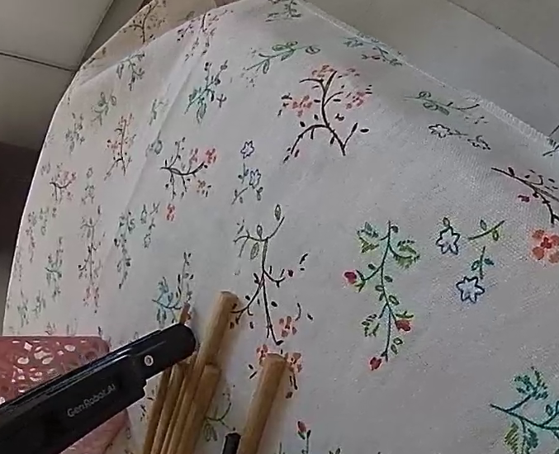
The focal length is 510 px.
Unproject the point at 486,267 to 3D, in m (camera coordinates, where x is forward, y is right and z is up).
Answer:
(0.153, 0.066, -0.011)

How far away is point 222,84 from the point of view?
0.939 feet

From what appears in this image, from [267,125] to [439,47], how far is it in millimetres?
339

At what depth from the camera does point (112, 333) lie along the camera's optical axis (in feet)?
1.13

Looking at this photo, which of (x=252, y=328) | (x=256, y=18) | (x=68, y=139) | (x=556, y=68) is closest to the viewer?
(x=252, y=328)

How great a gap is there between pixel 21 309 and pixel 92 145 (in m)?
0.21

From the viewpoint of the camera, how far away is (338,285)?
19.9 cm

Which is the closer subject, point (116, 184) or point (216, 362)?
point (216, 362)

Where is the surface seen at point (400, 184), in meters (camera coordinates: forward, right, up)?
(0.184, 0.044, 0.016)

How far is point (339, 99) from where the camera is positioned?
8.63 inches

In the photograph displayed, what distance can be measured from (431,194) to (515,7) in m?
0.39

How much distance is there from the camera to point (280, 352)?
21.7 cm

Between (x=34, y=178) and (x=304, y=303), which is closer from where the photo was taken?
(x=304, y=303)

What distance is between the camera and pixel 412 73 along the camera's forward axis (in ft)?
0.76

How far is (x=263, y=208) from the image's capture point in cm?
24.0

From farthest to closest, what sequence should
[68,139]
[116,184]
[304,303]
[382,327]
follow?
[68,139] > [116,184] > [304,303] > [382,327]

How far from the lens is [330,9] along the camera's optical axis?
638 mm

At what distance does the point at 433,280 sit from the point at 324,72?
118 mm

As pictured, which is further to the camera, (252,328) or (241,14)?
(241,14)

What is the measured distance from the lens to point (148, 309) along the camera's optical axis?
0.31m

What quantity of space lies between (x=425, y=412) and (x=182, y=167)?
0.677ft

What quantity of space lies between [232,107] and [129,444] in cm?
22.3

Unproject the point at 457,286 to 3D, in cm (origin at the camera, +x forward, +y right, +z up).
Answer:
(16.1, 5.9, -1.9)
